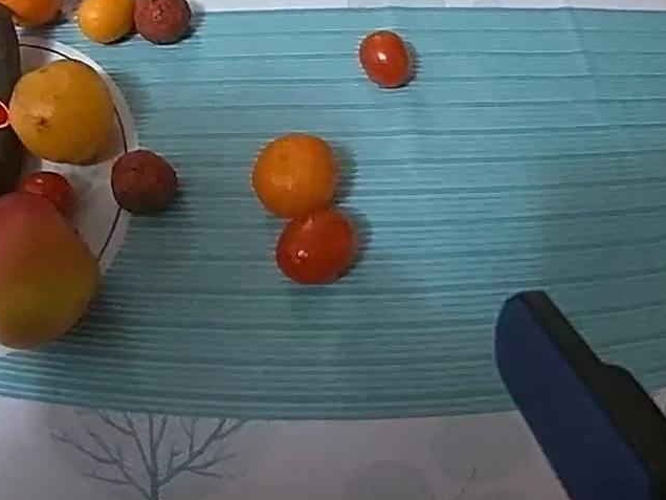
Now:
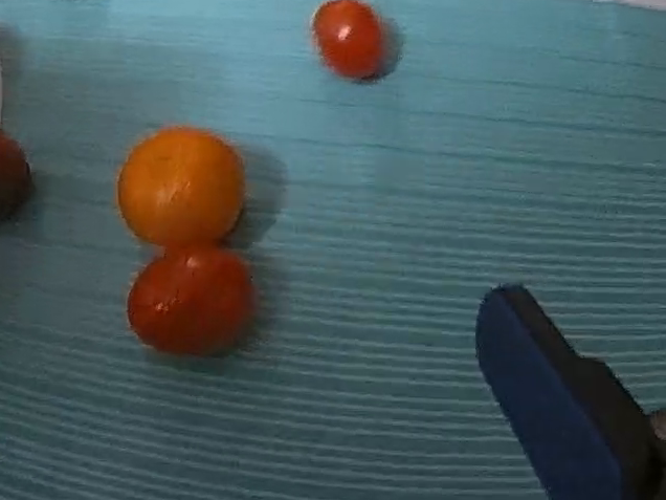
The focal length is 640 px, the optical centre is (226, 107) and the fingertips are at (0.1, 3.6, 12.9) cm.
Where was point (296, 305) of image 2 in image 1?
[381, 242]
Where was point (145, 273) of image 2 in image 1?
[283, 234]
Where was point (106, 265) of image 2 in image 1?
[240, 236]
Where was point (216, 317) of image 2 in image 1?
[335, 256]
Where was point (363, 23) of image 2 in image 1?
[395, 47]
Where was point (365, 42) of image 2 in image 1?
[398, 60]
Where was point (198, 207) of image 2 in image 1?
[311, 186]
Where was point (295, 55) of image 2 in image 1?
[347, 75]
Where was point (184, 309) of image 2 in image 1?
[316, 253]
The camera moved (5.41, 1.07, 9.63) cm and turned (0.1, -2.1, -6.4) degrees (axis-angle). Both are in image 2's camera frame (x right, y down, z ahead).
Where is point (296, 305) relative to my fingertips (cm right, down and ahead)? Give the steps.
In image 1: (381, 242)
Lens distortion: small
Without the rotation = (381, 242) rotated by (-0.1, 2.1, 6.4) degrees = (390, 262)
Disparity in x = 390 − 296 = 94 px
Pixels from centre = 390 − 226 = 164 px
Depth = (focal length × move right − pixels from centre × move ahead) / disparity = (640 × 5.41 − 164 × 9.63) / 94 = (3462.4 − 1579.32) / 94 = 1883.08 / 94 = 20.0 cm
Right of the camera ≈ 2.3 cm
Down from the camera ≈ 6.4 cm
From the fingertips = (right, down, depth) − fingertips = (2.3, 6.4, 20.0) − (0.1, 3.6, 12.9) = (2.2, 2.8, 7.1) cm
Would the fingertips close on that exact spot? no
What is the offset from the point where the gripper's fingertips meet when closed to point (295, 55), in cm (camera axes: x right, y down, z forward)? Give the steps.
In image 1: (347, 75)
Lens distortion: small
Without the rotation = (347, 75) rotated by (-0.1, 2.1, 6.4) degrees = (374, 91)
Disparity in x = 374 − 295 = 79 px
Pixels from centre = 374 − 226 = 148 px
Depth = (focal length × move right − pixels from centre × move ahead) / disparity = (640 × 5.41 − 148 × 9.63) / 79 = (3462.4 − 1425.24) / 79 = 2037.16 / 79 = 25.8 cm
Right of the camera = (x − centre x) × depth / focal length = (295 − 226) × 25.8 / 640 = 2.8 cm
Down from the camera = (y − centre y) × depth / focal length = (55 − 107) × 25.8 / 640 = -2.1 cm
From the fingertips = (right, down, depth) − fingertips = (2.8, -2.1, 25.8) − (0.1, 3.6, 12.9) = (2.7, -5.7, 12.9) cm
Would the fingertips close on that exact spot? no
